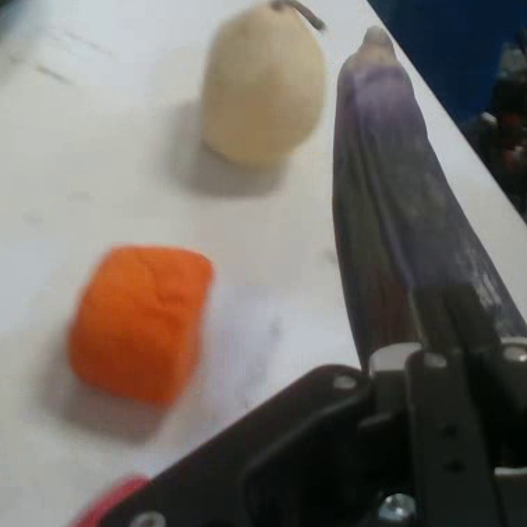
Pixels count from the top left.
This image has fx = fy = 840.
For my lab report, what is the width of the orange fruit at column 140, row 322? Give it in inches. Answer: Around 2.0 in, I'd say.
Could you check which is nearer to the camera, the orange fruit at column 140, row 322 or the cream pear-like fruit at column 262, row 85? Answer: Closer: the orange fruit
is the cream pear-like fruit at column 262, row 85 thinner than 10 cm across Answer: Yes.
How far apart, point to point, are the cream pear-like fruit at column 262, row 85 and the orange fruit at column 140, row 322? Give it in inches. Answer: The distance is about 5.3 in.
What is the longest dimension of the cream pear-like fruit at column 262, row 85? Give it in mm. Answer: Probably 87 mm.
